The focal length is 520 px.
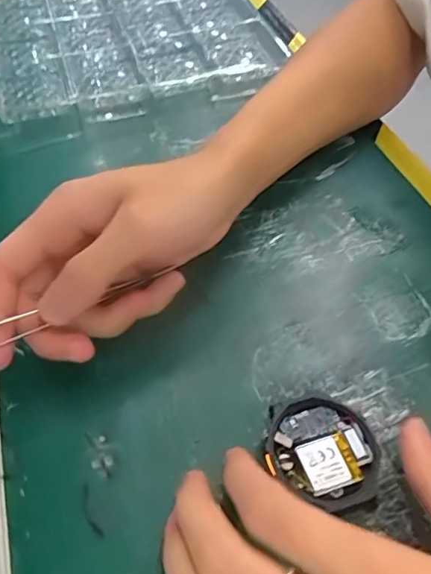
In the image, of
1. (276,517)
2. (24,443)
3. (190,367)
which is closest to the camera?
(276,517)

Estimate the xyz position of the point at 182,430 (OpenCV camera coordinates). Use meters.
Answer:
(-0.016, 0.067, 0.244)

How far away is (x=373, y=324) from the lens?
0.282m

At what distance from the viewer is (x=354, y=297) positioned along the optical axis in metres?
0.293

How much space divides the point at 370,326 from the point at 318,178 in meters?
0.125

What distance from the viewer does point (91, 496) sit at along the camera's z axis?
0.733ft

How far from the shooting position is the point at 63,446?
0.772 ft

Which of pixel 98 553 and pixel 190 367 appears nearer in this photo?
pixel 98 553

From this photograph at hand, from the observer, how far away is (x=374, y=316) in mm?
285

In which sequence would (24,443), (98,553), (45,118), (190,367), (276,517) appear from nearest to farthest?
(276,517)
(98,553)
(24,443)
(190,367)
(45,118)

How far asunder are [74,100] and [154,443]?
10.79 inches

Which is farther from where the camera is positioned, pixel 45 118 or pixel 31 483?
pixel 45 118

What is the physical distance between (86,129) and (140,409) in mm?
232

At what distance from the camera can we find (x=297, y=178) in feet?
1.168

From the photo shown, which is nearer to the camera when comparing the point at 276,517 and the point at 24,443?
the point at 276,517

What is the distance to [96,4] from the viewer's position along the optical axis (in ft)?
1.682

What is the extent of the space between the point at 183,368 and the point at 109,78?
0.275m

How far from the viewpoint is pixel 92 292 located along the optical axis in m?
0.232

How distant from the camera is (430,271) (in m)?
0.309

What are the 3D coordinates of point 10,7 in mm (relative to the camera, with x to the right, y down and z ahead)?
(-209, -285, 511)

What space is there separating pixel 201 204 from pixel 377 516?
15.8 centimetres

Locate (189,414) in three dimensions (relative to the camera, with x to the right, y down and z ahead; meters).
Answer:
(-0.013, 0.061, 0.248)

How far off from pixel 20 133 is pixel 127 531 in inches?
11.43
